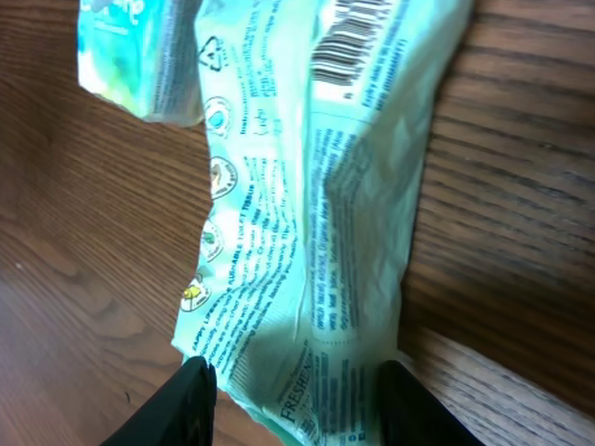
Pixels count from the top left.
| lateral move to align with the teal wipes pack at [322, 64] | Right by 4mm |
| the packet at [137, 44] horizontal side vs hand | Left |
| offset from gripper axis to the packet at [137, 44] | Left by 51mm / up by 68mm |
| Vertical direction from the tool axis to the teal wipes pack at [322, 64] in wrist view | Up |
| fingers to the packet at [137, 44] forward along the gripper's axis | 64mm |
